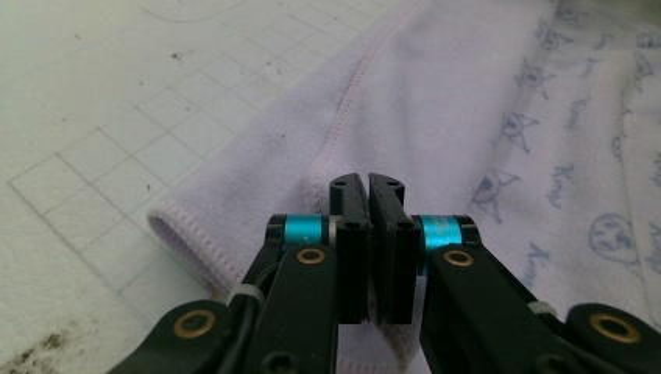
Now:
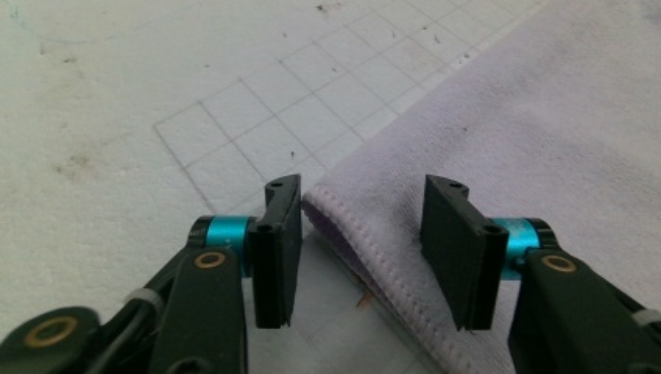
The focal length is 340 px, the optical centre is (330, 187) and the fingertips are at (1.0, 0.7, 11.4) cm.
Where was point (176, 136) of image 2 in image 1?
[33, 187]
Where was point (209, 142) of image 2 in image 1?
[67, 188]
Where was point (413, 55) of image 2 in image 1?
[258, 87]
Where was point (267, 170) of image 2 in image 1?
[125, 204]
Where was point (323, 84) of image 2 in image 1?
[177, 123]
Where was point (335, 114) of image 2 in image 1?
[188, 147]
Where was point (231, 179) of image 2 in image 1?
[90, 218]
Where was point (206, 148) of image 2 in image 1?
[64, 194]
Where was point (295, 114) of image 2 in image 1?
[151, 152]
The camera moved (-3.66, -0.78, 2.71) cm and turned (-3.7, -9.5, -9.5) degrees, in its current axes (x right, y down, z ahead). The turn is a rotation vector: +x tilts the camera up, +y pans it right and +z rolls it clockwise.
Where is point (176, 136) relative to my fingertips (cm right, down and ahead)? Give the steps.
Same point in image 1: (33, 187)
Lens distortion: small
Corrected for the turn = (33, 187) rotated by (3.7, 9.5, 9.5) degrees = (124, 127)
Disparity in x = 124 - 176 = -52 px
Pixels from centre = 124 - 330 = -206 px
Depth = (focal length × move right - pixels from centre × move ahead) / disparity = (340 × (-3.66) - (-206) × 2.71) / (-52) = (-1244.4 - (-558.26)) / (-52) = -686.14 / (-52) = 13.2 cm
Right of the camera = (x - centre x) × depth / focal length = (176 - 330) × 13.2 / 340 = -6.0 cm
Down from the camera = (y - centre y) × depth / focal length = (136 - 187) × 13.2 / 340 = -2.0 cm
From the fingertips = (right, down, depth) - fingertips = (-6.0, -2.0, 13.2) - (1.0, 0.7, 11.4) = (-7.0, -2.7, 1.8) cm
Is that point where the fingertips would close? no
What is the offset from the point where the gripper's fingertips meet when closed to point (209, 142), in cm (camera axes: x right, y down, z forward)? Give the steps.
Same point in image 1: (67, 188)
Lens distortion: small
Corrected for the turn = (67, 188) rotated by (3.7, 9.5, 9.5) degrees = (151, 132)
Disparity in x = 151 - 209 = -58 px
Pixels from centre = 151 - 330 = -179 px
Depth = (focal length × move right - pixels from centre × move ahead) / disparity = (340 × (-3.66) - (-179) × 2.71) / (-58) = (-1244.4 - (-485.09)) / (-58) = -759.31 / (-58) = 13.1 cm
Right of the camera = (x - centre x) × depth / focal length = (209 - 330) × 13.1 / 340 = -4.7 cm
Down from the camera = (y - centre y) × depth / focal length = (142 - 187) × 13.1 / 340 = -1.7 cm
From the fingertips = (right, down, depth) - fingertips = (-4.7, -1.7, 13.1) - (1.0, 0.7, 11.4) = (-5.7, -2.4, 1.7) cm
Is that point where the fingertips would close? no
